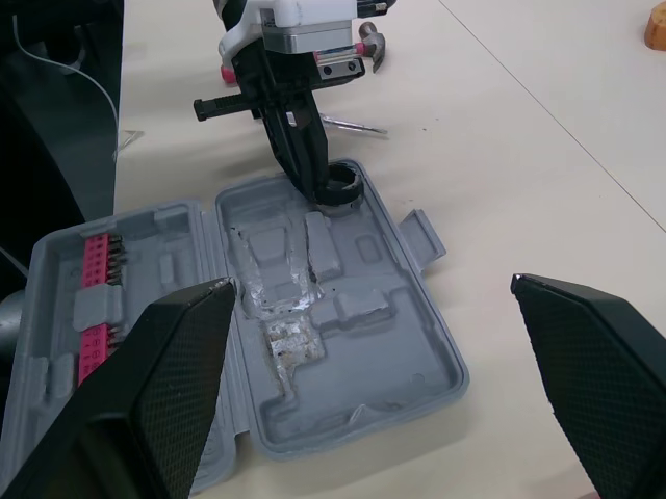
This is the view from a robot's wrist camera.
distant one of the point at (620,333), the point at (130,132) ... the point at (130,132)
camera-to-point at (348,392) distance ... 23.4 centimetres
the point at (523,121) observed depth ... 38.6 centimetres
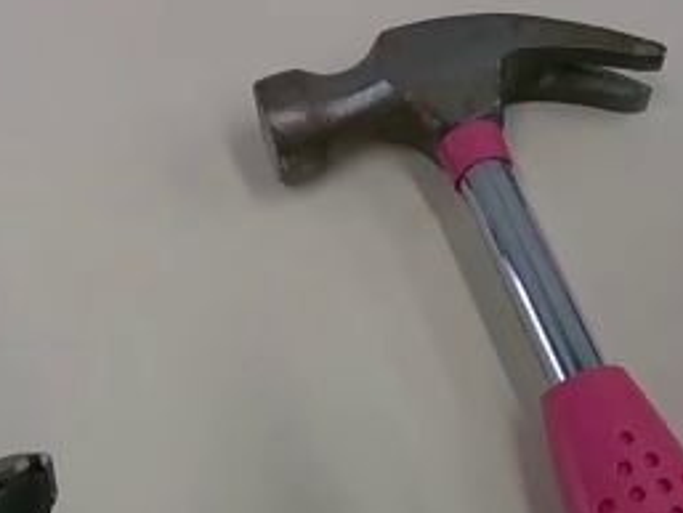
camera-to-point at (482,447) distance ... 18.1 centimetres
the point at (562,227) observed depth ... 20.2 centimetres
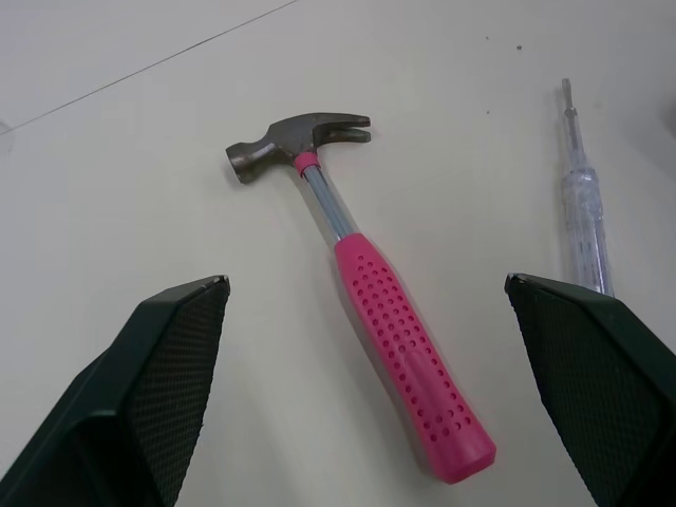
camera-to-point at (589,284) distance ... 16.8 centimetres
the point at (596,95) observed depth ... 21.3 centimetres
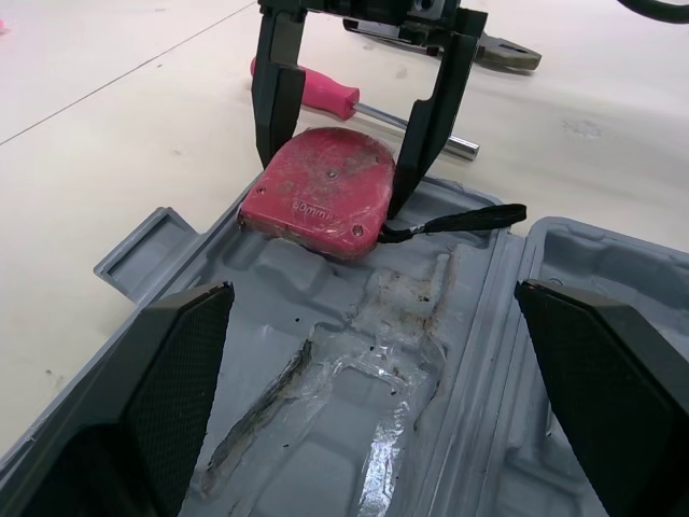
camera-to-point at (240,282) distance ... 17.8 centimetres
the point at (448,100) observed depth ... 16.7 centimetres
